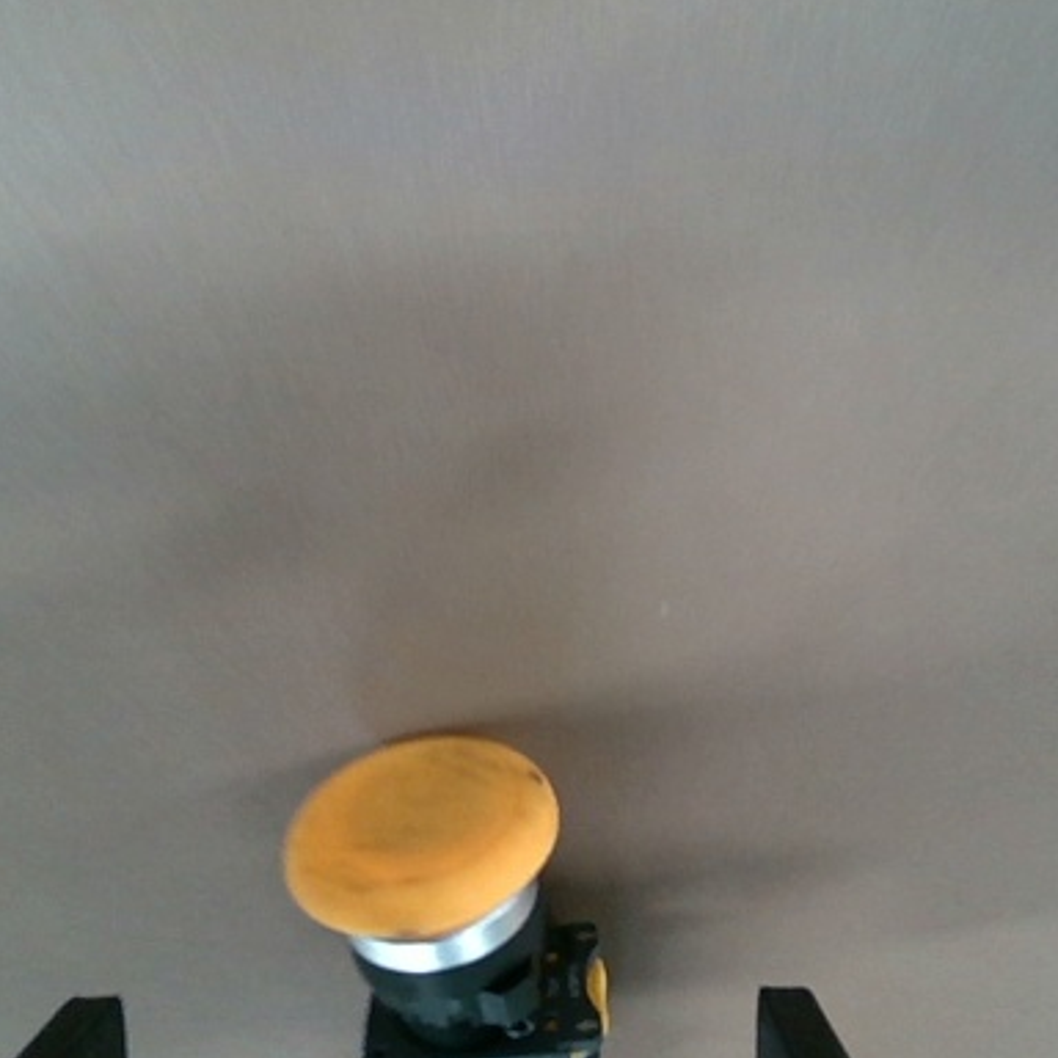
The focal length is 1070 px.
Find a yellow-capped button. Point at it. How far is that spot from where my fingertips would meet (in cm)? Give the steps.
Where the fingertips would meet: at (448, 1016), depth: about 16.4 cm
Yellow-capped button: at (425, 833), depth: about 14.6 cm
Forward = object depth - fingertip depth = 14.6 - 16.4 = -1.8 cm
Right of the fingertips: about -0.2 cm
Down from the fingertips: about -3.2 cm
Distance = sqrt(forward^2 + right^2 + down^2) = sqrt((-1.8)^2 + (-0.2)^2 + (-3.2)^2) = 3.7 cm
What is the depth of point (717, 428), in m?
0.142
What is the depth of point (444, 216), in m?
0.132
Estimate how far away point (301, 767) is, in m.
0.168
